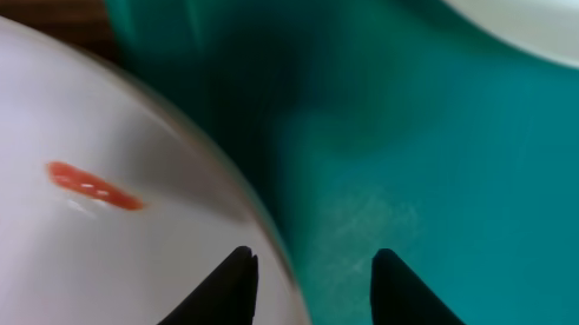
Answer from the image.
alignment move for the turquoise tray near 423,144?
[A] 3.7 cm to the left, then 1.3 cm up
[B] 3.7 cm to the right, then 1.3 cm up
B
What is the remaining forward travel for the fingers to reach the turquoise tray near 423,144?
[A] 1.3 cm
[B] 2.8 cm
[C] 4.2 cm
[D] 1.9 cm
C
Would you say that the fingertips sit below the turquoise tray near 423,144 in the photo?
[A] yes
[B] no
A
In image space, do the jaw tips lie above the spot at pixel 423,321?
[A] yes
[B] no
A
